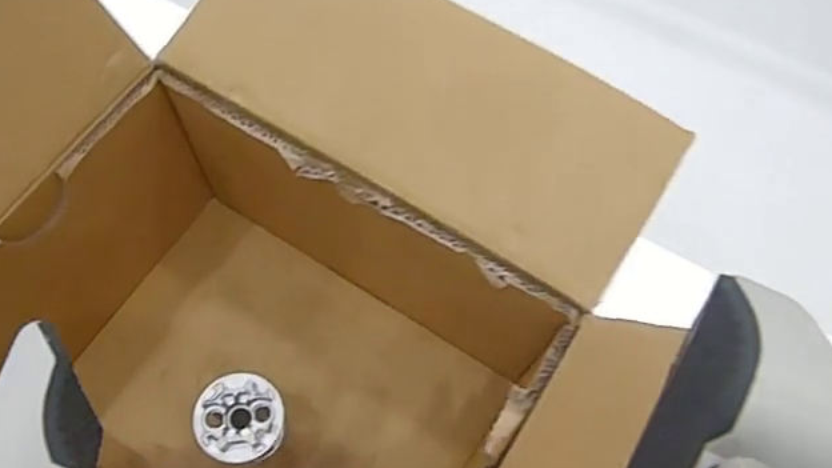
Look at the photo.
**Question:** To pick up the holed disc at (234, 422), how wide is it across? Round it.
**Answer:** 6cm

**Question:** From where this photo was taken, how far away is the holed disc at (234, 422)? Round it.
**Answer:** 41cm

